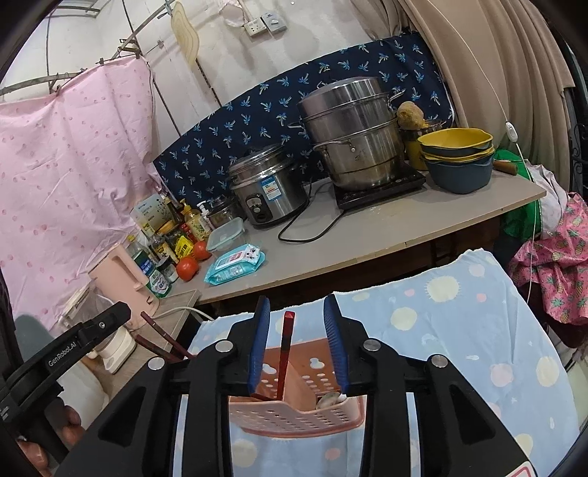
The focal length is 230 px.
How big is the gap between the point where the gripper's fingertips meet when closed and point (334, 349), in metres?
0.04

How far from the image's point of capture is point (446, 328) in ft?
0.90

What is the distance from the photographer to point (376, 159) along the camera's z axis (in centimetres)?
56.4

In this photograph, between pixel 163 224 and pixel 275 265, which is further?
pixel 163 224

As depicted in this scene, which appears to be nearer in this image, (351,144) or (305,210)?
(351,144)

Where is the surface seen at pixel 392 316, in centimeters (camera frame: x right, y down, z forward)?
(16.1, 11.6, 34.3)

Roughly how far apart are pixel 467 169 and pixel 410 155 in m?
0.30

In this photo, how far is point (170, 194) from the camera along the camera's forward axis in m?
1.10

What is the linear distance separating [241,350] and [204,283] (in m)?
0.66

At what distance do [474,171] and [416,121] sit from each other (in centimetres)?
28.0

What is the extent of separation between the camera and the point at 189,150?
3.141 ft

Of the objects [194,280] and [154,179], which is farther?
[154,179]

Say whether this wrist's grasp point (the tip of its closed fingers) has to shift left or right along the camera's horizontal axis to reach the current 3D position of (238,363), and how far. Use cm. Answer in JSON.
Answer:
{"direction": "left", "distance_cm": 2.1}

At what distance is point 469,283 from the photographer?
313mm

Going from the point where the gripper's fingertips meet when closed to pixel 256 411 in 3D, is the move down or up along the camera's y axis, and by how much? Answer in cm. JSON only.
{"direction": "down", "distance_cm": 12.7}

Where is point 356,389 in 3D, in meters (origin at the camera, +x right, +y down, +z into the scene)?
(0.020, 0.047, 0.063)

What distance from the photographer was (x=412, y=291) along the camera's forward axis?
14.29 inches

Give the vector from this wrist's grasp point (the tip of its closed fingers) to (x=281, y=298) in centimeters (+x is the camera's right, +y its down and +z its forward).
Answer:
(-3.8, 9.8, 45.7)

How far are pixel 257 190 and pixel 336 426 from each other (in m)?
0.69

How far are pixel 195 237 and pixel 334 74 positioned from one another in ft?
3.04

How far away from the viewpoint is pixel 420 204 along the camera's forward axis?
534 millimetres

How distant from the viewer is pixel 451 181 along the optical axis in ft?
1.58

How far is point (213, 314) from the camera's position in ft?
2.06

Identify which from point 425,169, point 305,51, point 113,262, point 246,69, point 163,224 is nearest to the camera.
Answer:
point 113,262

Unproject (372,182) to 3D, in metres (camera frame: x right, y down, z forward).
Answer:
(0.222, -0.185, 0.612)

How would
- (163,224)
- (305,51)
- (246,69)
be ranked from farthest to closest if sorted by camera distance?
(163,224) > (246,69) > (305,51)

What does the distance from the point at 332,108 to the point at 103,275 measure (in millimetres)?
786
